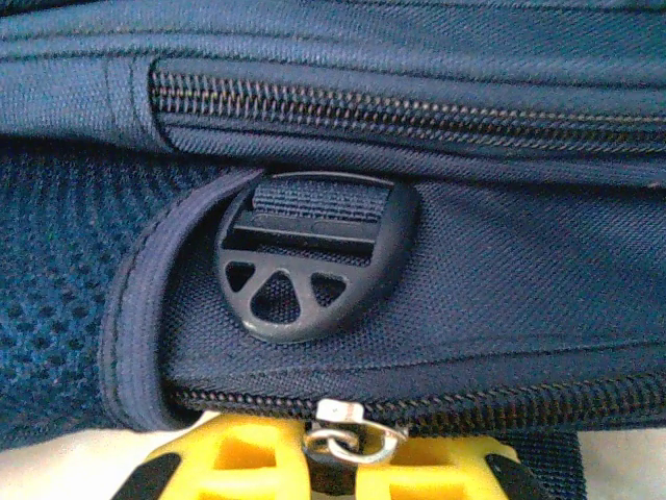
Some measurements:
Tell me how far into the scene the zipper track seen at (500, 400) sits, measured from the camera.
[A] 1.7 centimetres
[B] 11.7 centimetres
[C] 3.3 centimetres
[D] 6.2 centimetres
D
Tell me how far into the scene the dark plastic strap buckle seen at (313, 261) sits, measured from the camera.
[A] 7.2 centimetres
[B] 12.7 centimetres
A
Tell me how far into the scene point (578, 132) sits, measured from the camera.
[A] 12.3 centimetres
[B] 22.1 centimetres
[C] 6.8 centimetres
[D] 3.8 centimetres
C
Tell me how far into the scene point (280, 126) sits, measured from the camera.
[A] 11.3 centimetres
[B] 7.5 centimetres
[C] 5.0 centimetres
B
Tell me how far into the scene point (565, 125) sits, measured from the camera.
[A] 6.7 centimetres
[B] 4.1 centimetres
A
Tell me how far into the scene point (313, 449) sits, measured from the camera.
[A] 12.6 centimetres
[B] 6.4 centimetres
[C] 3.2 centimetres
B
